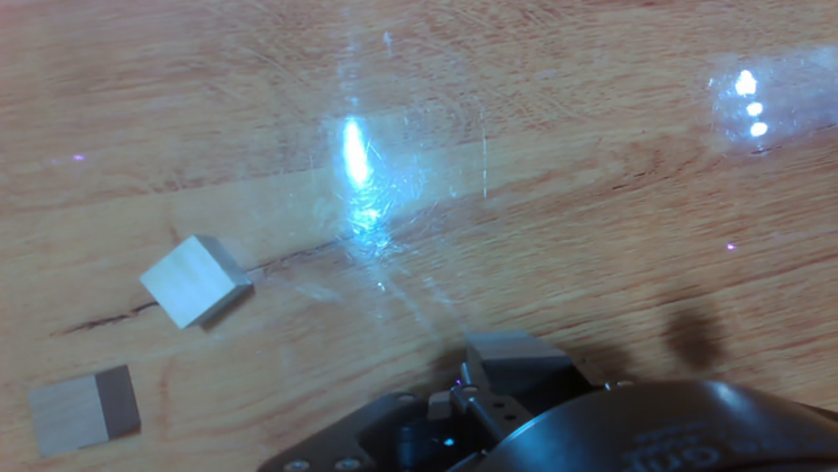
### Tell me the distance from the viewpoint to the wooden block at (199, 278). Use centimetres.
25.9 cm

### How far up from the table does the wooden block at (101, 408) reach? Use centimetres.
3.1 cm

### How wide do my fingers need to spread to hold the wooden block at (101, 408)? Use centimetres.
2.9 cm

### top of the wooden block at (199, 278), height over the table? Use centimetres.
3.0 cm

